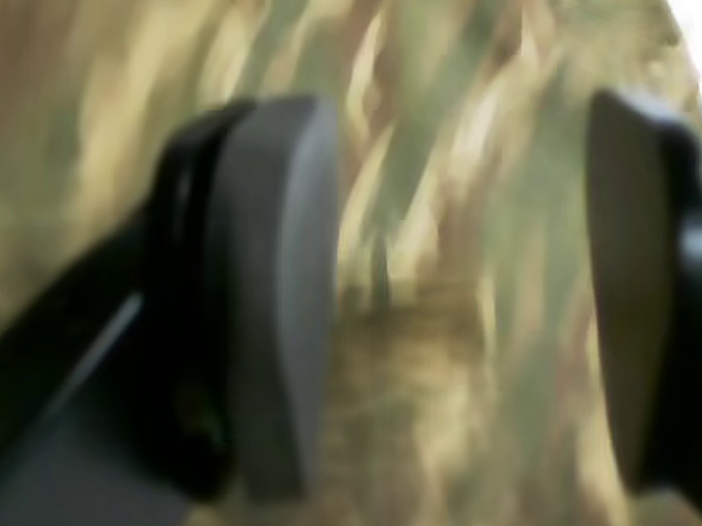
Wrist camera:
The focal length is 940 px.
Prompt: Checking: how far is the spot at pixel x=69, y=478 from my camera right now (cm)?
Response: ~7.5 cm

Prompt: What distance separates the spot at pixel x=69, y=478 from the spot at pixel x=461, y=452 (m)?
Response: ~0.229 m

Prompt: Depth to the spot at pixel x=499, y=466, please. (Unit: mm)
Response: ~297 mm

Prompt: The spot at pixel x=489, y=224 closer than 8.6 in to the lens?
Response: nope

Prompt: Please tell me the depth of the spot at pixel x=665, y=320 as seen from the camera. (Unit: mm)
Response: ~87 mm

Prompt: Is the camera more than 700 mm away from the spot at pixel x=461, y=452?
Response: nope

